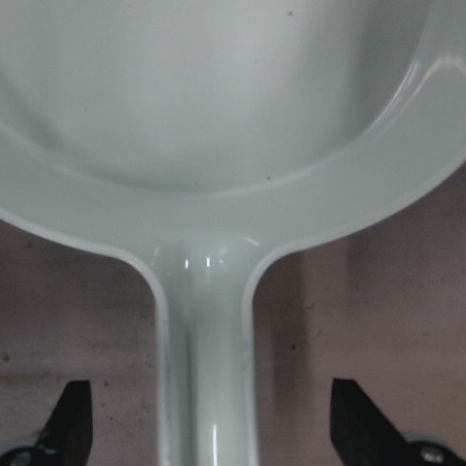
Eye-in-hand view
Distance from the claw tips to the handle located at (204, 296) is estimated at 4.1 centimetres.
